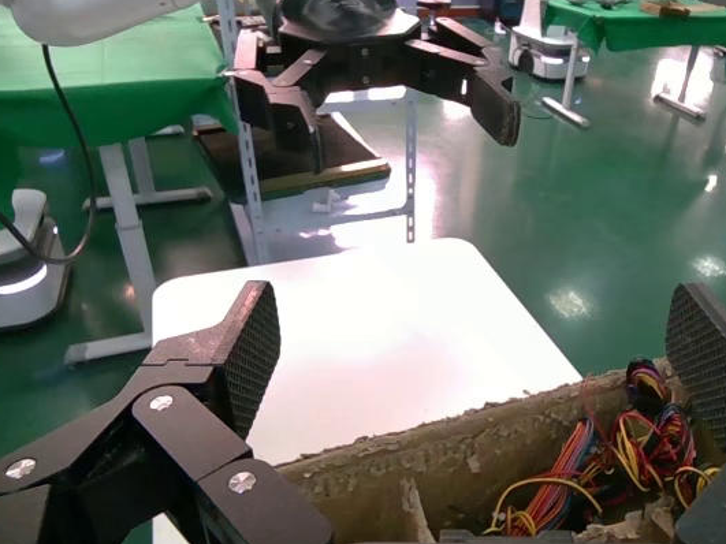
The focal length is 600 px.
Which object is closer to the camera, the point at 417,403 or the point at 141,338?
the point at 417,403

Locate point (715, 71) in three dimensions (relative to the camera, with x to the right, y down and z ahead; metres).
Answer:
(2.778, -1.582, 4.365)

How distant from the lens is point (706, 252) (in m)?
2.30

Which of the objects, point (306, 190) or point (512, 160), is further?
point (512, 160)

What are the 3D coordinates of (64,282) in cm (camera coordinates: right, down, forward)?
(-93.0, 3.2, 200.0)

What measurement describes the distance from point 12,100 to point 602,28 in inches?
107.18

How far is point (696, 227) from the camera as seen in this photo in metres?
2.45

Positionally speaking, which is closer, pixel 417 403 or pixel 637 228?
pixel 417 403

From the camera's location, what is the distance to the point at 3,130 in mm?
1314

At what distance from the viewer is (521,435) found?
17.60 inches

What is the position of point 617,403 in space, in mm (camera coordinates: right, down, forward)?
(204, 106, 459)

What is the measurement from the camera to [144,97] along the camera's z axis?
51.91 inches

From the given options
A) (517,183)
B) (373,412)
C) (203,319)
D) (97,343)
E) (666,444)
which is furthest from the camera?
(517,183)

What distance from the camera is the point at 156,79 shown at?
1.30 meters

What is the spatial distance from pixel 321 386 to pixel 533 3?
3885mm

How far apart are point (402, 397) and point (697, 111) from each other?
11.985 feet

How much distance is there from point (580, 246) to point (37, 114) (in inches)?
73.55

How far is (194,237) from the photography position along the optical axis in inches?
91.27

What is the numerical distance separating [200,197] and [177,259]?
442 millimetres

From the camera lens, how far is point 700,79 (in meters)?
4.18

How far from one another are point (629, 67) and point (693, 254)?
2.75m

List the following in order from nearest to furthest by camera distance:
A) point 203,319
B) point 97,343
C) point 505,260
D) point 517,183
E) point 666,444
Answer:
point 666,444, point 203,319, point 97,343, point 505,260, point 517,183

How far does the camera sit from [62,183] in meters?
2.72
